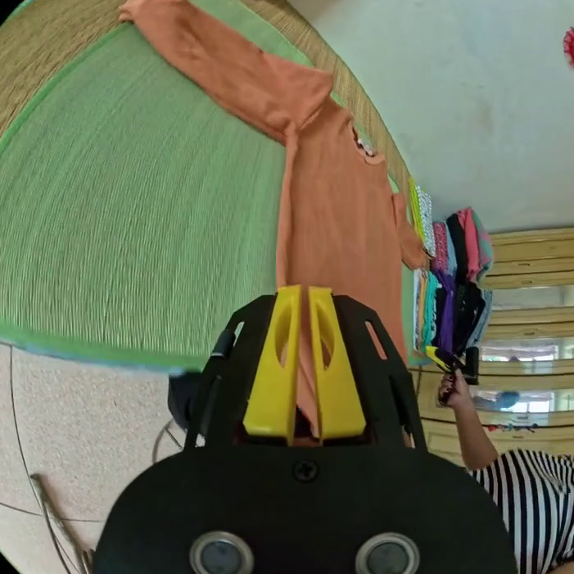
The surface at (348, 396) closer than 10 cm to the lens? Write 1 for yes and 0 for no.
1
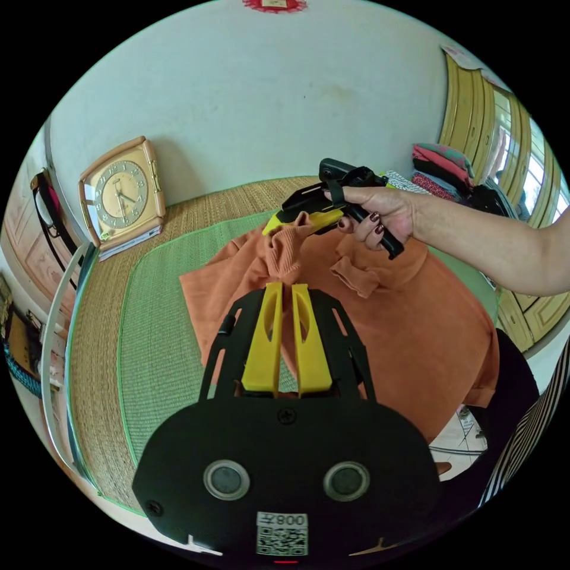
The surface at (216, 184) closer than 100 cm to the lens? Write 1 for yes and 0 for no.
1
